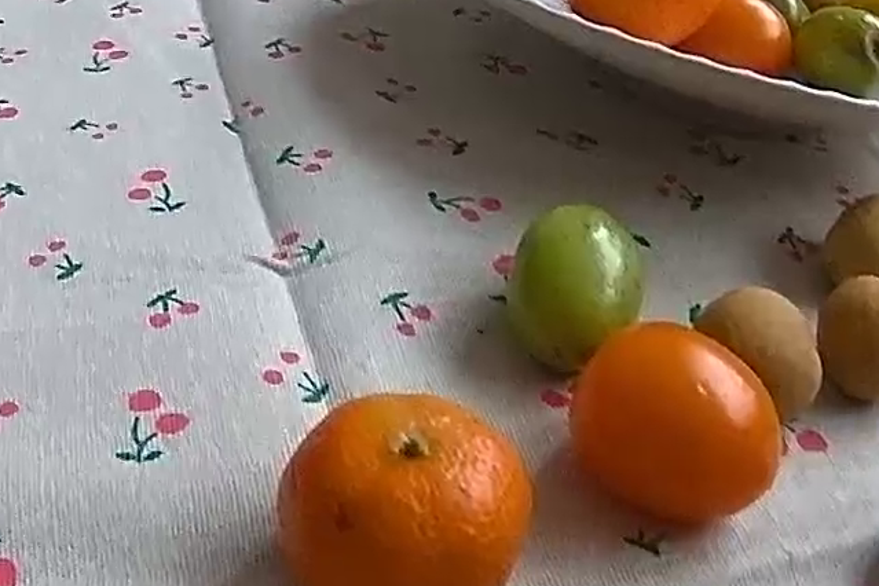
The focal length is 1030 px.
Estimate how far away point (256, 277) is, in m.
0.217
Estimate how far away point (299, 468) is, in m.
0.148
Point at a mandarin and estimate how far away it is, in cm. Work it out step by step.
Position in the image: (406, 515)
Edges: (290, 458), (514, 570)
Size in pixels = √((514 - 290)² + (570 - 458)²) = 250 px
Actual size ≈ 3.6 cm
Depth = focal length · actual size / size in pixels = 1030 · 3.6 / 250 = 14.8 cm
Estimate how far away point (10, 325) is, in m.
0.203
